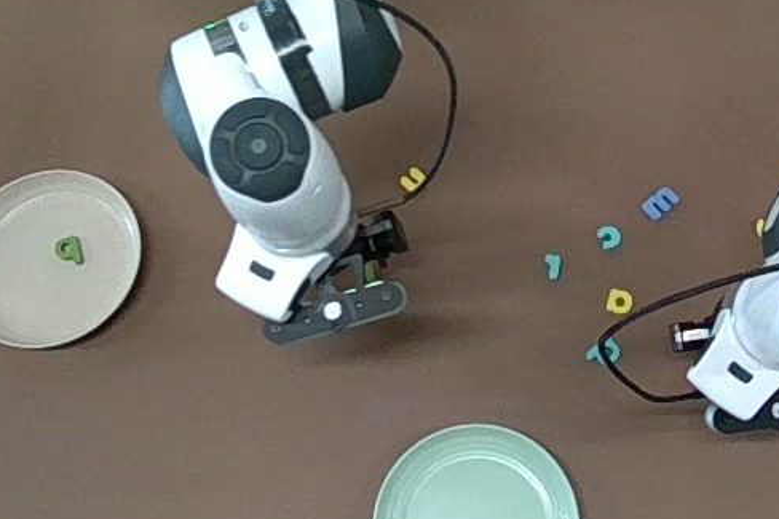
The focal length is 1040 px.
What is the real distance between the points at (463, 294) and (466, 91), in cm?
24.3
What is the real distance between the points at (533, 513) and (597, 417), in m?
0.118
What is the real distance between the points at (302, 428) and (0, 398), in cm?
31.6
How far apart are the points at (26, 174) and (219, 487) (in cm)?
41.8
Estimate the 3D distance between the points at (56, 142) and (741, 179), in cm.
76.8
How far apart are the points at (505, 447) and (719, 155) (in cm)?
40.7
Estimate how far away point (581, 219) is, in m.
1.142
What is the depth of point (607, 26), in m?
1.214
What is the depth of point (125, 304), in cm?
110.2
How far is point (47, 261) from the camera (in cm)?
111.3
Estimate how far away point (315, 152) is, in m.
0.712
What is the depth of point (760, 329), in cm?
78.1
